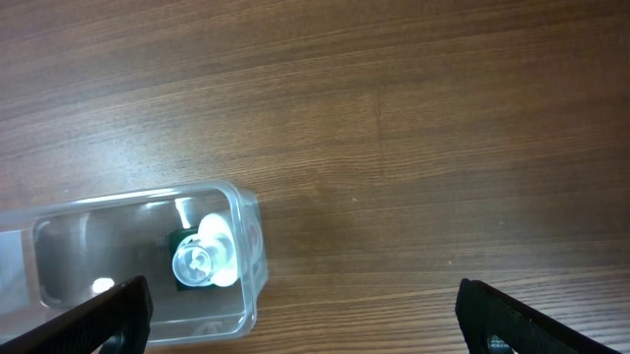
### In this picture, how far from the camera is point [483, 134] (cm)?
Its depth is about 33.5cm.

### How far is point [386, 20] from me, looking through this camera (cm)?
Roughly 34.7cm from the viewpoint.

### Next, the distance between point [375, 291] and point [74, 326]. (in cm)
About 31.9cm apart.

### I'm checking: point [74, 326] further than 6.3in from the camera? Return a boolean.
false

